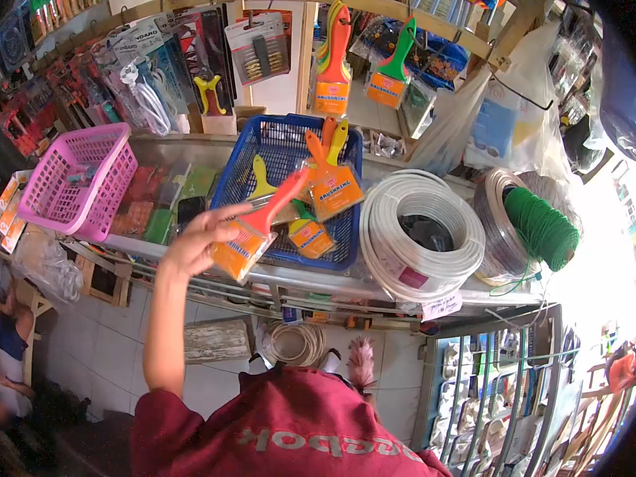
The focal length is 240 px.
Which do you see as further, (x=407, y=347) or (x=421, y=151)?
(x=407, y=347)

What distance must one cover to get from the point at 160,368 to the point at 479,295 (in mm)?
688

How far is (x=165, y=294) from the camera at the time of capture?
0.29 metres

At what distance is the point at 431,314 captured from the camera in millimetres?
507

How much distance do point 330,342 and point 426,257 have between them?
1.25m

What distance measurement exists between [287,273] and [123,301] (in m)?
1.48

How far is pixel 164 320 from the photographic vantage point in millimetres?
295

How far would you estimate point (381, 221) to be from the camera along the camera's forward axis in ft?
1.31

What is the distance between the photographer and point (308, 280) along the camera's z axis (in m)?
0.47

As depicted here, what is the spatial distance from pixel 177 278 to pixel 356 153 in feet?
1.37

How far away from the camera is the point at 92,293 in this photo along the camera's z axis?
991mm

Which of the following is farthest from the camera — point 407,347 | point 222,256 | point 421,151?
point 407,347

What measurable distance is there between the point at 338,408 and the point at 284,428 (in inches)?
4.38

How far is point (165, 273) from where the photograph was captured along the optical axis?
11.30 inches

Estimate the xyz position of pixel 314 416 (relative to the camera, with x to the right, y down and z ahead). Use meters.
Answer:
(0.000, 0.246, 0.272)

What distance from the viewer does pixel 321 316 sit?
1.24m

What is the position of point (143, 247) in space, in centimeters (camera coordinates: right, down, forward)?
(-42.3, 2.3, 48.3)

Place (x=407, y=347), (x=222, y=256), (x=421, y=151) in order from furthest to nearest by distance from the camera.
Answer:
1. (x=407, y=347)
2. (x=421, y=151)
3. (x=222, y=256)

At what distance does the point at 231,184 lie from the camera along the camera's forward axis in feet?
1.48

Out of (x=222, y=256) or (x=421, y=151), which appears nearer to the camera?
(x=222, y=256)

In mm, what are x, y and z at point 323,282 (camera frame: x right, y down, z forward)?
(11, 87, 474)

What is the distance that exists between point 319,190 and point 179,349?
386 millimetres
